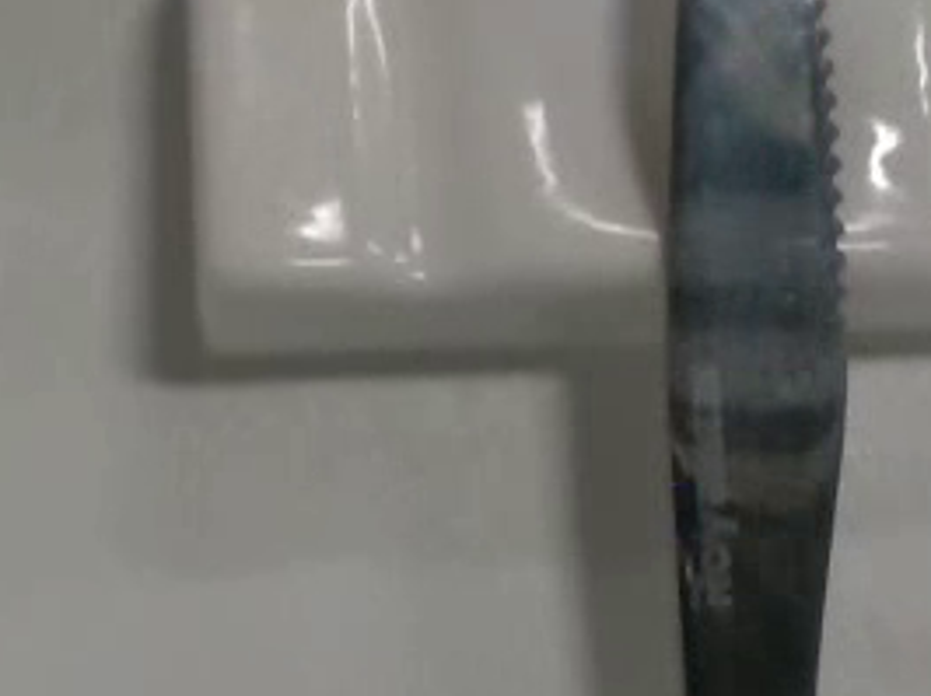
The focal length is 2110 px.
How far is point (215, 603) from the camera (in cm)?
21.8
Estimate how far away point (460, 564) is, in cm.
22.0
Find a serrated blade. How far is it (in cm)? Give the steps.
Position in the image: (761, 365)
Opposite edges: (673, 456), (838, 456)
Size in the image = 838 - 673 = 165 px
Actual size ≈ 1.6 cm
Depth = focal length * actual size / size in the image = 2110 * 1.6 / 165 = 20.5 cm
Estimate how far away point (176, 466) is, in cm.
22.0
